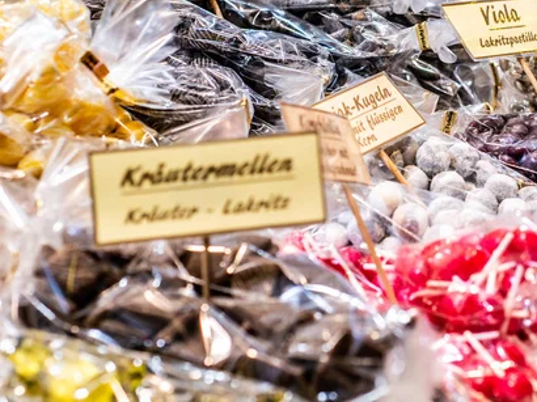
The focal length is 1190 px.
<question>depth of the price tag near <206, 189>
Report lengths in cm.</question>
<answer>51.6 centimeters.</answer>
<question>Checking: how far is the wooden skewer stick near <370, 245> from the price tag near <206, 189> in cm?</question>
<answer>9.0 centimeters.</answer>
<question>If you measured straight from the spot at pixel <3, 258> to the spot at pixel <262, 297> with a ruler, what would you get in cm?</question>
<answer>11.9 centimeters.</answer>
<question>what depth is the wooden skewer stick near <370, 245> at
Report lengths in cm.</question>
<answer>56.4 centimeters.</answer>
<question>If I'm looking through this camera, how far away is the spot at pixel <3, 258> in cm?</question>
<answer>53.3 centimeters.</answer>
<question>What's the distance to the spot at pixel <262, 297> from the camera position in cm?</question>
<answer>52.3 centimeters.</answer>
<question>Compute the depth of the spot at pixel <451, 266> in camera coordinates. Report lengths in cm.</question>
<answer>55.6 centimeters.</answer>
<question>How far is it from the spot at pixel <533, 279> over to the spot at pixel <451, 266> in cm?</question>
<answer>3.9 centimeters.</answer>
